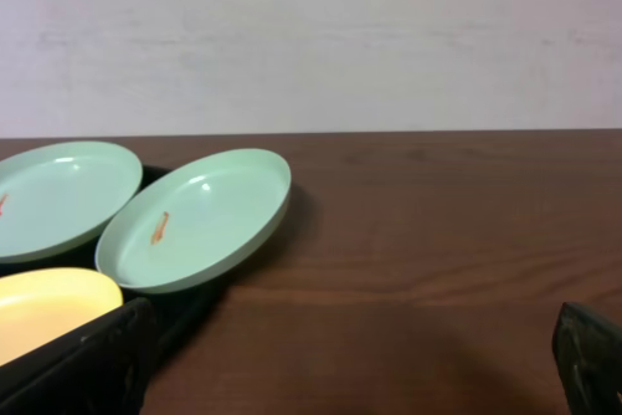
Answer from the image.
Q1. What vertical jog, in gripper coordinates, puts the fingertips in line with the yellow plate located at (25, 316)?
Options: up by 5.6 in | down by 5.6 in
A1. down by 5.6 in

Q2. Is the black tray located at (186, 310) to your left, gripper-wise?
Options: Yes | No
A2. Yes

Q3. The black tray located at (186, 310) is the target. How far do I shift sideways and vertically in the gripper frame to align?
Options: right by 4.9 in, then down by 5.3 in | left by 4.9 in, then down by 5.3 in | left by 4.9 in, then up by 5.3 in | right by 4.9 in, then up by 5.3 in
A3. left by 4.9 in, then down by 5.3 in

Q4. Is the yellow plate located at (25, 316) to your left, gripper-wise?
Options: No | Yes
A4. Yes

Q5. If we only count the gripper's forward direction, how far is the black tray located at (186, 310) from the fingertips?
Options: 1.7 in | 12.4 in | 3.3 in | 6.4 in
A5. 6.4 in

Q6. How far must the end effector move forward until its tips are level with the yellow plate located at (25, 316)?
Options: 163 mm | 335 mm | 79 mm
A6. 163 mm

